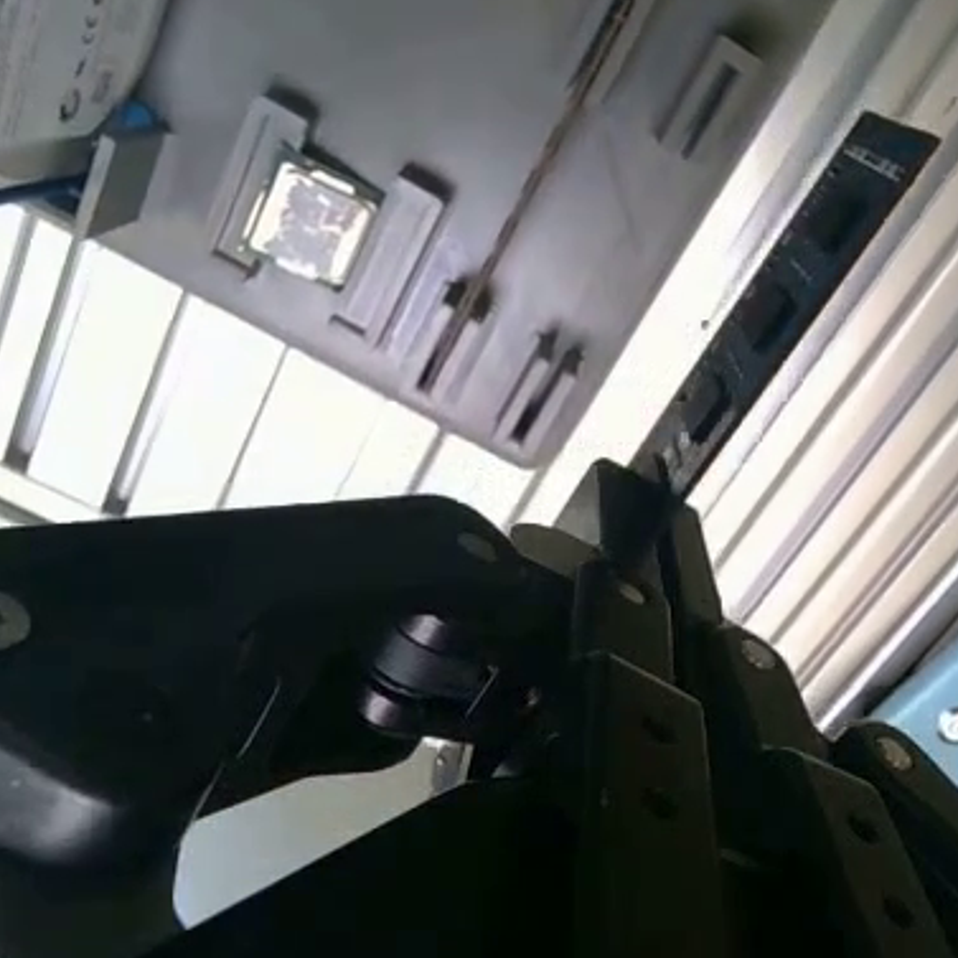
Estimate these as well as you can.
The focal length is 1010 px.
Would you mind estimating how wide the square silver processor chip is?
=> 3.4 centimetres.
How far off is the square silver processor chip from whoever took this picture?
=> 32.6 centimetres.
